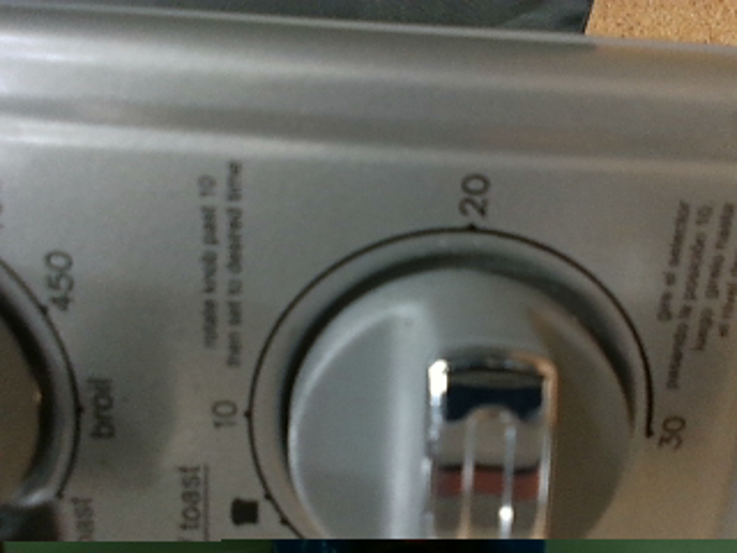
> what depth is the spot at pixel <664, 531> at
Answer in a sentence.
Its depth is about 8.2 cm.
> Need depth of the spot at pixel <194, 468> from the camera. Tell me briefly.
Close to 7.7 cm.
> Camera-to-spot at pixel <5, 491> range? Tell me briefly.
7.6 cm.
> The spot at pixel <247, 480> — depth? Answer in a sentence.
The spot at pixel <247, 480> sits about 7.8 cm away.
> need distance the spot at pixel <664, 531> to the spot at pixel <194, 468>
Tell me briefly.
5.4 cm or so.
